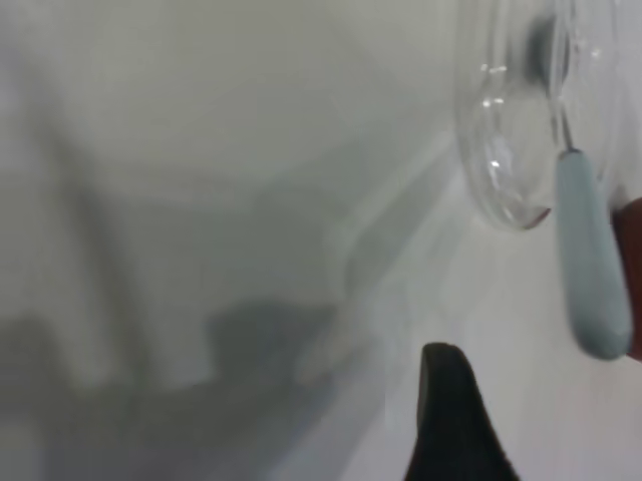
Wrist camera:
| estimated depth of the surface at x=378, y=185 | 14 cm |
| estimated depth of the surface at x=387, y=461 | 16 cm |
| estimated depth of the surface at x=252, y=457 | 12 cm |
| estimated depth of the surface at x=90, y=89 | 8 cm |
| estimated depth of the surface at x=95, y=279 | 9 cm |
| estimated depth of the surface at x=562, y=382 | 30 cm |
